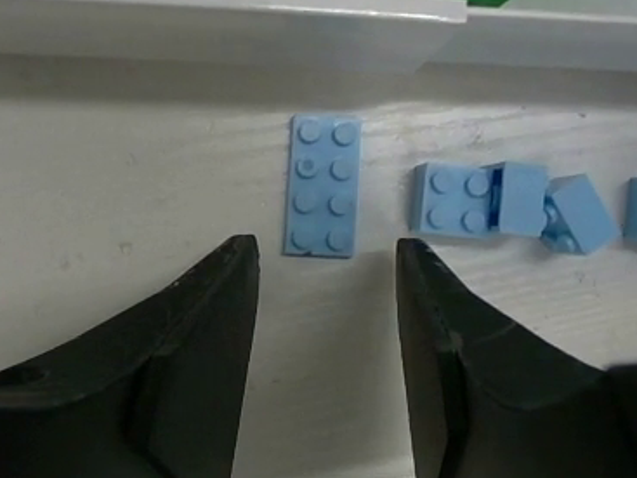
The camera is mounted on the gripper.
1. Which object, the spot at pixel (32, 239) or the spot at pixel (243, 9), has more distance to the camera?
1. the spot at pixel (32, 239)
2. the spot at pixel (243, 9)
1
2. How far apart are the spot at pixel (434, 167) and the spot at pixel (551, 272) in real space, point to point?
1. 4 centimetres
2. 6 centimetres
1
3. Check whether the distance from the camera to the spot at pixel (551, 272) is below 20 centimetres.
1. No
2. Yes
2
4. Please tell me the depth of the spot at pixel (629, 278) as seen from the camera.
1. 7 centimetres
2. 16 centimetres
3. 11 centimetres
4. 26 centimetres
2
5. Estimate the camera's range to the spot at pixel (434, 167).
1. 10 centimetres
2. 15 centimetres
2
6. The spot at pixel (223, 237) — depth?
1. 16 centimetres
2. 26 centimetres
1
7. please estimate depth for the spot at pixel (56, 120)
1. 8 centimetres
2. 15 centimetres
2
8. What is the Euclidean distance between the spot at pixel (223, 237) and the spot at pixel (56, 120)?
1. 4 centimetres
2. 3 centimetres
1
